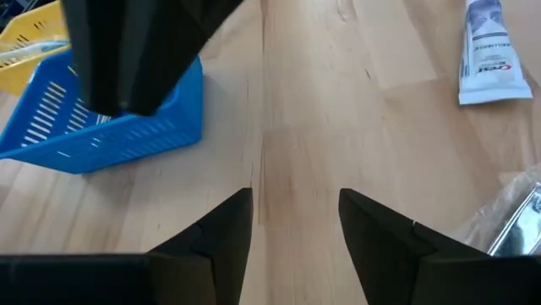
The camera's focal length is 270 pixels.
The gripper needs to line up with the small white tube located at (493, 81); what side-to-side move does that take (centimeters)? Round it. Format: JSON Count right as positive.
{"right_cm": 13}
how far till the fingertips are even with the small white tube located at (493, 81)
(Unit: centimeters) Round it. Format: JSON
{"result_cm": 8}
